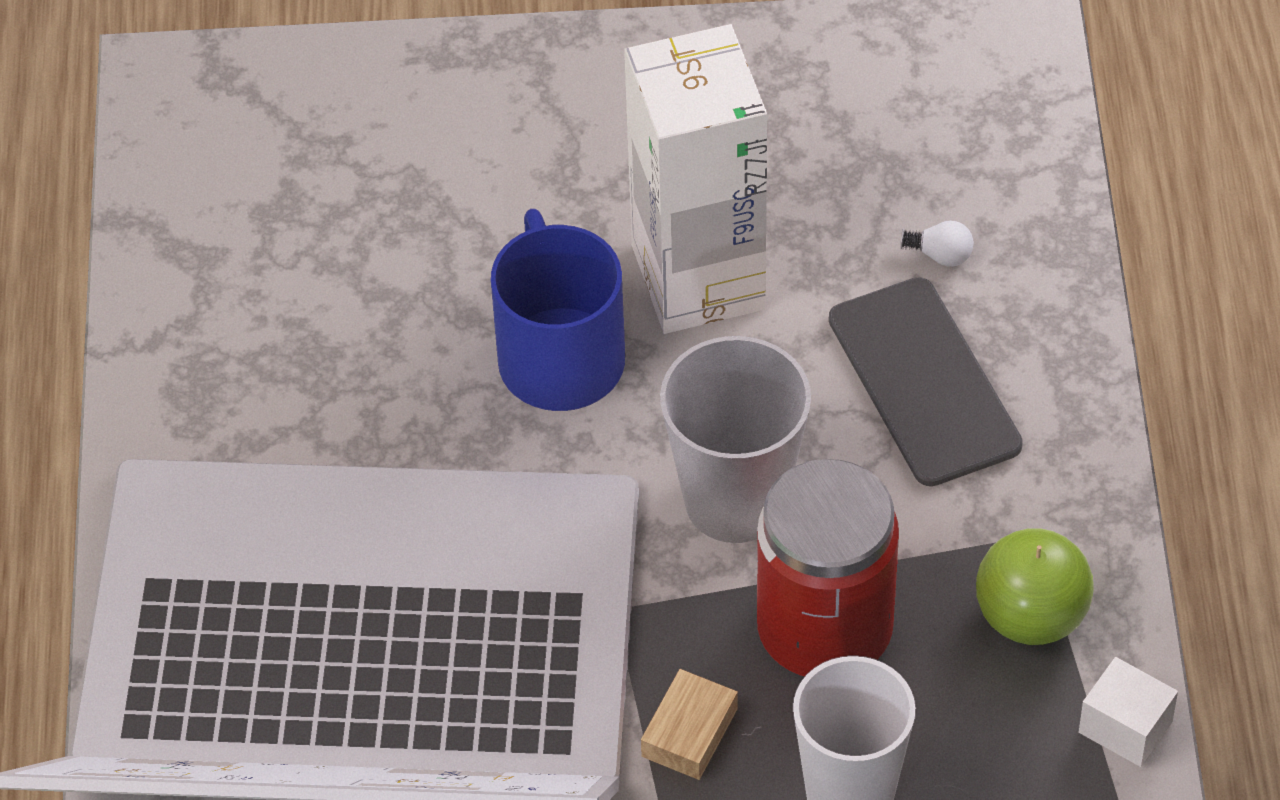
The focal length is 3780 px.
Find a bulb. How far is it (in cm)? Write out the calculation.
Location: (941, 242)
Edge pixels: (900, 244), (972, 244)
Size in the image = 972 − 900 = 72 px
True size ≈ 4.6 cm
Depth = focal length × true size ÷ size in the image = 3780 × 4.6 ÷ 72 = 241.5 cm
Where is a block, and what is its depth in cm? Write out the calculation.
Location: (689, 724)
Edge pixels: (666, 766), (711, 681)
Size in the image = √((711 − 666)² + (766 − 681)²) = 96 px
True size ≈ 5.7 cm
Depth = focal length × true size ÷ size in the image = 3780 × 5.7 ÷ 96 = 224.4 cm
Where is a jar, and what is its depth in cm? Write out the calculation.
Location: (826, 565)
Edge pixels: (828, 459), (828, 660)
Size in the image = 660 − 459 = 201 px
True size ≈ 12.1 cm
Depth = focal length × true size ÷ size in the image = 3780 × 12.1 ÷ 201 = 227.6 cm
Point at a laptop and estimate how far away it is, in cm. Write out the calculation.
Location: (355, 635)
Edge pixels: (91, 625), (628, 643)
Size in the image = √((628 − 91)² + (643 − 625)²) = 537 px
True size ≈ 32.0 cm
Depth = focal length × true size ÷ size in the image = 3780 × 32.0 ÷ 537 = 225.3 cm
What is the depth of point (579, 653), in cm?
223.3
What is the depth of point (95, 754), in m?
2.20
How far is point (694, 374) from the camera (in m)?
2.25
